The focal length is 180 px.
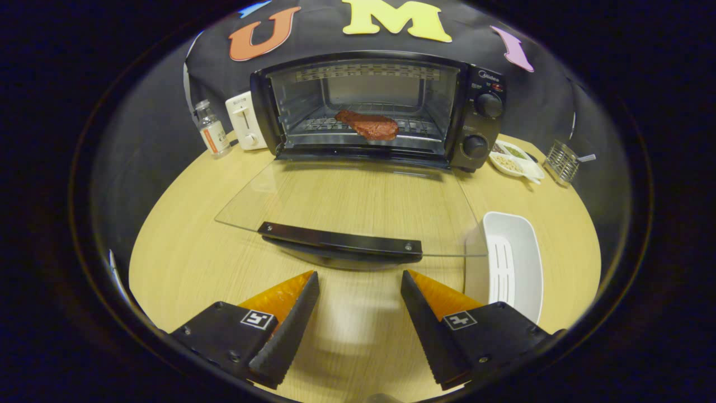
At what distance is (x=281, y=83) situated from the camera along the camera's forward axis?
0.196 m

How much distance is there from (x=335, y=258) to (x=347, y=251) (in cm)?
1.3

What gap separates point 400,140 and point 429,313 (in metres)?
0.256

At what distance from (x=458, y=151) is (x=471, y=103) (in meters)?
0.082

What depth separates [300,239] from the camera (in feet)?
0.427

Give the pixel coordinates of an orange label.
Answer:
(213, 130)

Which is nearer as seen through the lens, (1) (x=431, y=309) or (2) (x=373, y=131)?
(1) (x=431, y=309)

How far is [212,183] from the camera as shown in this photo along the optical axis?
27.3cm

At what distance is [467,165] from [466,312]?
23.6cm

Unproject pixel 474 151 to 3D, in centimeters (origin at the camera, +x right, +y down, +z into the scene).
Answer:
(14.9, -8.1, 19.8)

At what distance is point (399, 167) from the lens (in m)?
0.276

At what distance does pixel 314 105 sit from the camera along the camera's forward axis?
13.02 inches

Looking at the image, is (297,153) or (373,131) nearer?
(373,131)

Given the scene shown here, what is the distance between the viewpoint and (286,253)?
167 millimetres

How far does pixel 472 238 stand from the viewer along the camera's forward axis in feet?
0.490

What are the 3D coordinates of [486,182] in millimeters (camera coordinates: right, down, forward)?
(209, -42, 249)

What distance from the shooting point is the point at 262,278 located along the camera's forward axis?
0.143m

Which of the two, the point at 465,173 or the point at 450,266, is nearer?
the point at 450,266

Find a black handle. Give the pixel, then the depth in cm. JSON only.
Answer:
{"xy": [340, 242], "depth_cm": 12.7}
